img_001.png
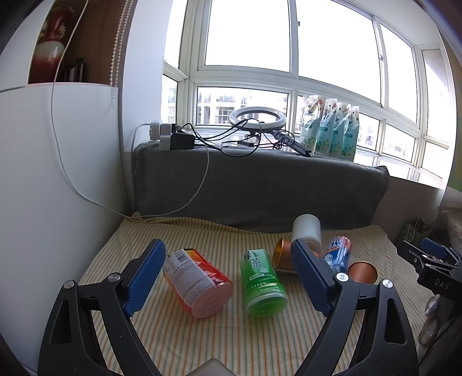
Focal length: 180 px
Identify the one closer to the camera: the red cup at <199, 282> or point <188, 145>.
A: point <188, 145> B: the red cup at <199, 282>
B
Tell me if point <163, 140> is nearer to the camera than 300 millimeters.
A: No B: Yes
A
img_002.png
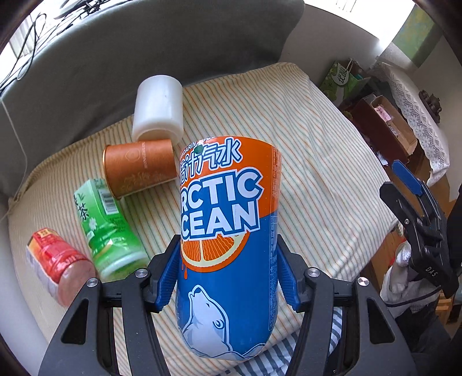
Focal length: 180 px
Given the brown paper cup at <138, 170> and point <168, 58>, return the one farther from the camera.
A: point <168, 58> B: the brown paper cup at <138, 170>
A
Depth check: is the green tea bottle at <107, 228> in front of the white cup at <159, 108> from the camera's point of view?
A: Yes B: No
A
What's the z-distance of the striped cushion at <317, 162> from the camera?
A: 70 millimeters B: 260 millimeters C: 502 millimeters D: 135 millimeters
B
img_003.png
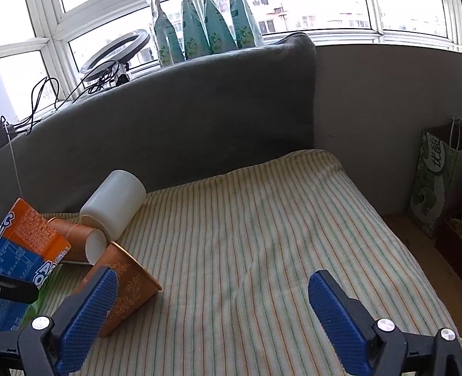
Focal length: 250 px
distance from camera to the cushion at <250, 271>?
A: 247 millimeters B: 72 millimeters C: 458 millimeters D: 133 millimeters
A
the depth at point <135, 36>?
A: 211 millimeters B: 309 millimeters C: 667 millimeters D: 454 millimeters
C
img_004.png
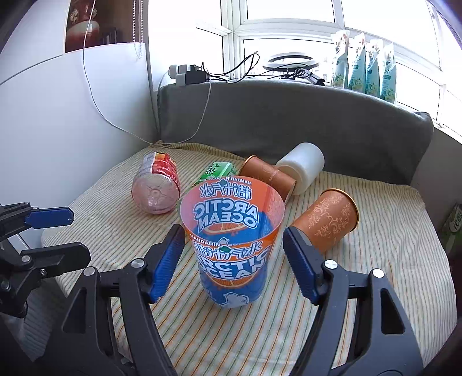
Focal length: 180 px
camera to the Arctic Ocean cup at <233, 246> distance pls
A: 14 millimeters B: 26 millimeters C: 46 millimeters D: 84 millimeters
D
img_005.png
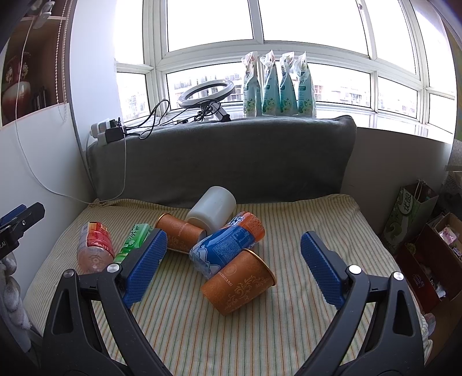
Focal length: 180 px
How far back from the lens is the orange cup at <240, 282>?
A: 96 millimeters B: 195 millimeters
B
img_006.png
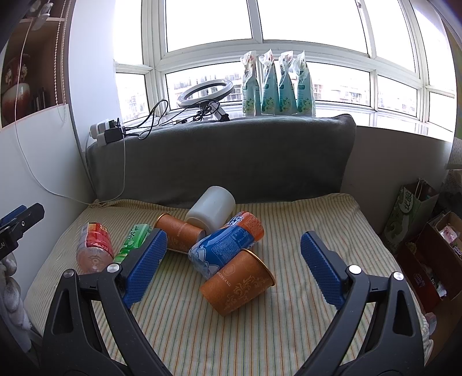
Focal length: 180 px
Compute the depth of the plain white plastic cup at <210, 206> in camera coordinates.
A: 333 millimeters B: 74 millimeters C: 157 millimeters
A
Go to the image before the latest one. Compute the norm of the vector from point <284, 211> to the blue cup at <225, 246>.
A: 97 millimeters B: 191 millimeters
B
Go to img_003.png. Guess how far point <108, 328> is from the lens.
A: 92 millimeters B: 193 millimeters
B
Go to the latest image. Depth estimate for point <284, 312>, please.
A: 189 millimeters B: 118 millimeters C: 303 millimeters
A
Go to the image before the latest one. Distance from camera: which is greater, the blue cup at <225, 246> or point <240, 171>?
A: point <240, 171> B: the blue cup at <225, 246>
A
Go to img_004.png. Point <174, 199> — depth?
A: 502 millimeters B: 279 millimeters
B
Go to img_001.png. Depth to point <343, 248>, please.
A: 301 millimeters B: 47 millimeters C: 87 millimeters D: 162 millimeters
A
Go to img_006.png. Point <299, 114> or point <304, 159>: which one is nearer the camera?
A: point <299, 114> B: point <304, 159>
B
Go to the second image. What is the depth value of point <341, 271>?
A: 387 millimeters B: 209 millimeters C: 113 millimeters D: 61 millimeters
B
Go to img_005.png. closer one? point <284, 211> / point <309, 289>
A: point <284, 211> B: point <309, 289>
B
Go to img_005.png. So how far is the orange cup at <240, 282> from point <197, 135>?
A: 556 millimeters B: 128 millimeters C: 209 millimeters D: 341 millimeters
D
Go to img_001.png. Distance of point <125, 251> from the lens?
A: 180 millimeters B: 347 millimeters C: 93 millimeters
B
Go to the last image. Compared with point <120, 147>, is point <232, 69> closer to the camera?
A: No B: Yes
A
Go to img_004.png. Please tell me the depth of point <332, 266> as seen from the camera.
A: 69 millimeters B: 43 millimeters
A
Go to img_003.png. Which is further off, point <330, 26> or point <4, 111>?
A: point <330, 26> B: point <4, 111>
A
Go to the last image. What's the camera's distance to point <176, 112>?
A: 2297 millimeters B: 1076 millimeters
B
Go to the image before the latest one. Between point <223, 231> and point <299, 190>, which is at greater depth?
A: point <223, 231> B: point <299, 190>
B
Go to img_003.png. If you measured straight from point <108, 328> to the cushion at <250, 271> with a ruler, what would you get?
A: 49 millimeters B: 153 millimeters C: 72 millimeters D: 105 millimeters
B
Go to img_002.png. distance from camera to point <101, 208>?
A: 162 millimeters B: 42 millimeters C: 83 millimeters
A
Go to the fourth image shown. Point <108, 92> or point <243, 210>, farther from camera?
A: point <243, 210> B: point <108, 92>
B
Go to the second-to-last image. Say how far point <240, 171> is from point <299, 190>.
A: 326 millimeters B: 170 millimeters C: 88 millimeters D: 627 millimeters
B
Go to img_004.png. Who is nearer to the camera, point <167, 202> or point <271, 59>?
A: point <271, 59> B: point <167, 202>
B
